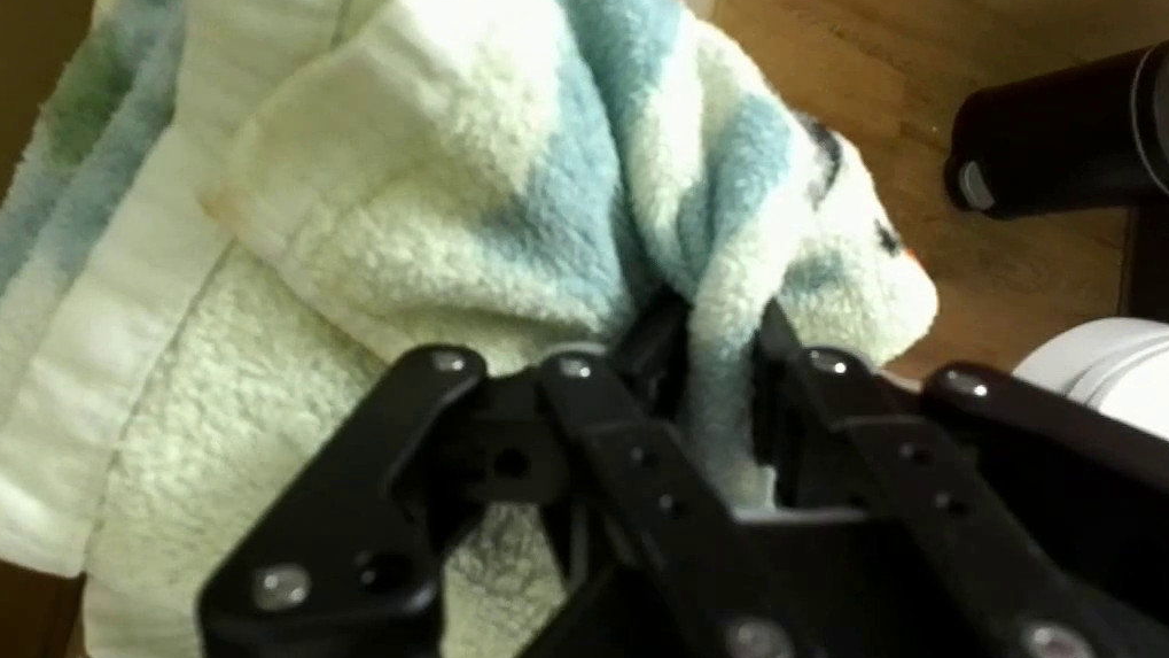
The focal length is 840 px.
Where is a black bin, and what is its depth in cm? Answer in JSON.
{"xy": [1089, 129], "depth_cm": 106.8}
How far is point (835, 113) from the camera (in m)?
1.152
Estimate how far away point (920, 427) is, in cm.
10.5
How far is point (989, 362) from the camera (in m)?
1.252
